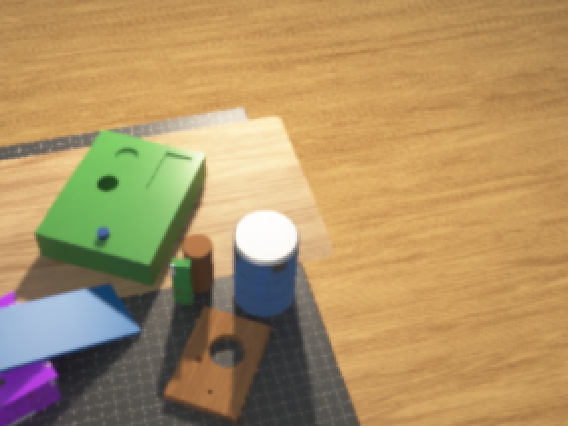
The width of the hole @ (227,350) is 1.6 in.
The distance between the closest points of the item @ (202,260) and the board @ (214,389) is 1.0 in.
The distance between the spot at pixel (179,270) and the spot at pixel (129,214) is 4.8 in.
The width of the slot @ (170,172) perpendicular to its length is 1.5 in.
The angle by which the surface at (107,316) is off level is 23°.
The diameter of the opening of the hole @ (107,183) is 1.1 in.
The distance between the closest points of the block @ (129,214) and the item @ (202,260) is 1.3 in.
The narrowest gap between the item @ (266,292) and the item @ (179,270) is 1.9 in.
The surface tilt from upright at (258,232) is 90°.
